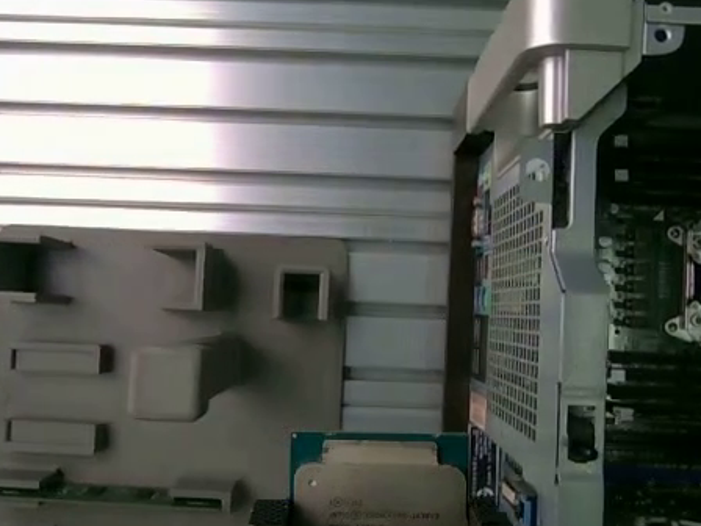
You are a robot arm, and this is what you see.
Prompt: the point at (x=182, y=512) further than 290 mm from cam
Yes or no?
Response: yes

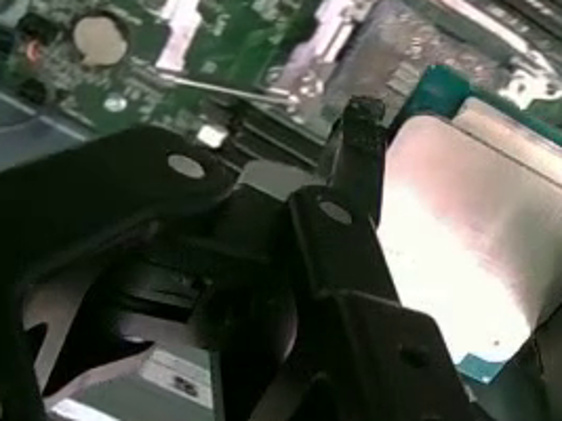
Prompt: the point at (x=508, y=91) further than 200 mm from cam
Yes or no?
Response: yes

